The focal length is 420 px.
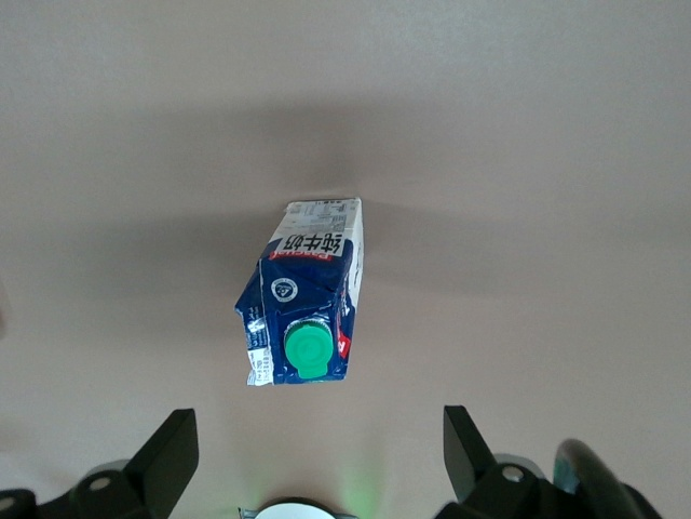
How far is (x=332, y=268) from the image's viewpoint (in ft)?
0.936

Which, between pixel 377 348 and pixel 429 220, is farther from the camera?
pixel 377 348

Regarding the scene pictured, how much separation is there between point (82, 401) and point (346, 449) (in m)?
0.375

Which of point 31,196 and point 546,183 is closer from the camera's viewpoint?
point 546,183

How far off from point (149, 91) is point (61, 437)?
1.743ft

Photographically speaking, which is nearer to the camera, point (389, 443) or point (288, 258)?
point (288, 258)

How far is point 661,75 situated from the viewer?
36.1cm

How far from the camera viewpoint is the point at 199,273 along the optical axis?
47.9cm

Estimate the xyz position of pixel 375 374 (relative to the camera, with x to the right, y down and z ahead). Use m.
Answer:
(0.034, 0.141, 0.521)

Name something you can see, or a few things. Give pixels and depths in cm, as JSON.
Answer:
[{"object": "milk", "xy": [307, 307], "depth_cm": 26.4}]

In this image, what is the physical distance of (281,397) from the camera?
1.802ft

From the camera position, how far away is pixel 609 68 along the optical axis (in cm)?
36.2

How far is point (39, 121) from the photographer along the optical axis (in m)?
0.418

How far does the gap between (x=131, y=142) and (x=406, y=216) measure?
0.953 feet

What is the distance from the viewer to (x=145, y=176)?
0.435m

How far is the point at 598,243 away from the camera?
0.429 m

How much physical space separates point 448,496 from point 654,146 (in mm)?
521

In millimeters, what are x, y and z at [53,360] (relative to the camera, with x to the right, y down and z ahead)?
(-393, 132, 551)
